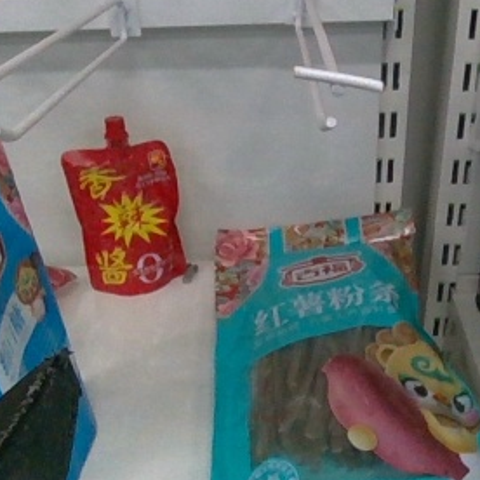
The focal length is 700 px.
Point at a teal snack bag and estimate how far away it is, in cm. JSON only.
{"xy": [360, 461], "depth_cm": 43.9}
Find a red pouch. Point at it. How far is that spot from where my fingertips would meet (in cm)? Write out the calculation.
Where the fingertips would meet: at (355, 385), depth ≈ 10.0 cm
Red pouch: at (120, 183), depth ≈ 62.8 cm
Forward = object depth − fingertip depth = 62.8 − 10.0 = 52.8 cm
Right of the fingertips ≈ -16.4 cm
Down from the fingertips ≈ -6.1 cm
Total distance = √(forward² + right² + down²) = √(52.8² + (-16.4)² + (-6.1)²) = 55.6 cm
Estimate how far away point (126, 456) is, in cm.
49.9
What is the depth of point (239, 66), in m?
0.633
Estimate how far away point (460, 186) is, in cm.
71.4
